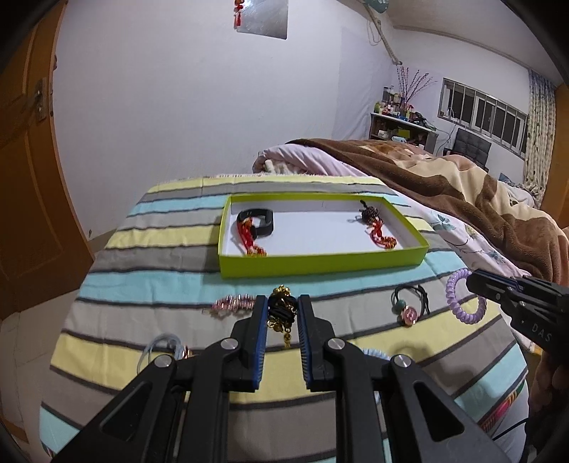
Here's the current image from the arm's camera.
### Determine whether the point at [278, 127] or the point at [218, 334] is closer to the camera.
point at [218, 334]

### camera to the point at [416, 304] distance pls
Give it in millimeters. Digits only.
218

### At what distance from the camera does the point at [288, 227] appear, in millimeters? Digits only.
325

### camera to the point at [322, 82] distance pls
Give it in millimeters. Digits only.
1406

### Find the real distance, not the image one, between the point at [218, 334] and the point at [322, 82]. Give it in millimeters. Digits only.
1908

### How far would I have to move to get from the point at [325, 91] to the point at [288, 227] in a straight line, in millimeters? Digits only.
1741

